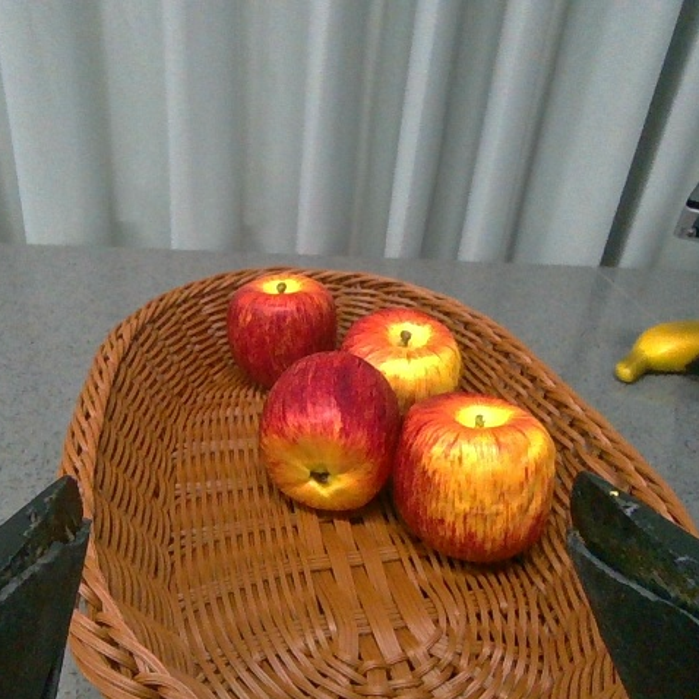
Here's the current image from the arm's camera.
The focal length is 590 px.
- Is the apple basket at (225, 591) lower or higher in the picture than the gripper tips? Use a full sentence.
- In the picture, the apple basket at (225, 591) appears lower than the gripper tips.
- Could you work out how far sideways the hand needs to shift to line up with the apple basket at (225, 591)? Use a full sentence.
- In the left-right direction, the apple basket at (225, 591) is displaced from the claw by 2.4 centimeters to the left.
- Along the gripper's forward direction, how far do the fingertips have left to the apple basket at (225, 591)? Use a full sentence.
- In the pointing direction, the distance still to close between the jaws and the apple basket at (225, 591) is 8.6 centimeters.
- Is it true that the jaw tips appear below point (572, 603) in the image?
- No.
